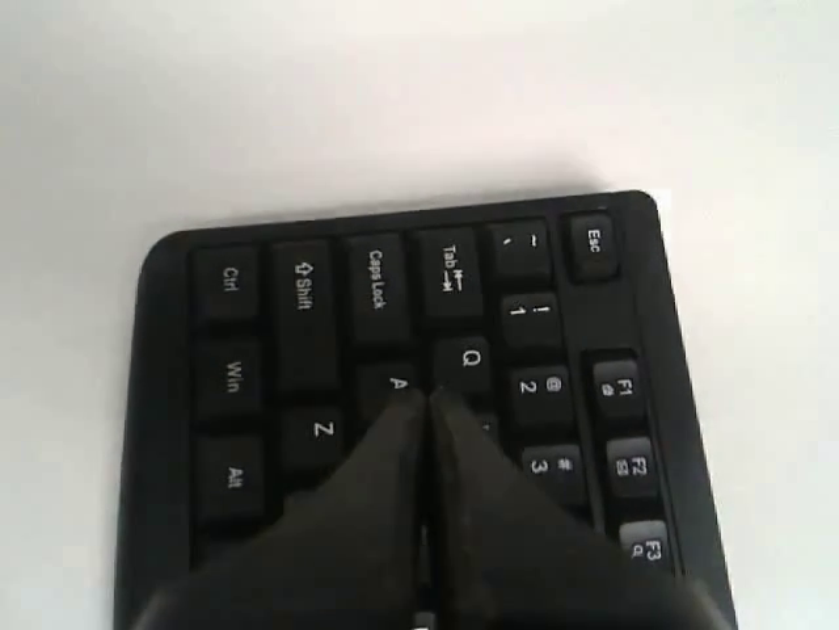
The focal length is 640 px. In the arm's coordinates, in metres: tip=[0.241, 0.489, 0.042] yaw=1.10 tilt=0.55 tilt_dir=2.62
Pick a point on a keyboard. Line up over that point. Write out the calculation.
Keyboard: at (264, 343)
Where the gripper would land: (413, 452)
Gap right in the image: about -0.038 m
Gap up in the image: about 0.027 m
Image right, in the arm's axes = (cos(yaw), sin(yaw)) = (cos(1.10), sin(1.10)) = (0.454, 0.891)
Image up, in the arm's axes = (-sin(yaw), cos(yaw)) = (-0.891, 0.454)
Move = gap right * image right + gap up * image up = -0.038 * (0.454, 0.891) + 0.027 * (-0.891, 0.454) = (-0.041, -0.022) m
New position = tip + move = (0.241, 0.489) + (-0.041, -0.022) = (0.200, 0.467) m
Distance to move = sqrt((-0.041)^2 + (-0.022)^2) = 0.047 m
Lined up to begin with (within 0.02 m)? 0.047 >= 0.02, so no
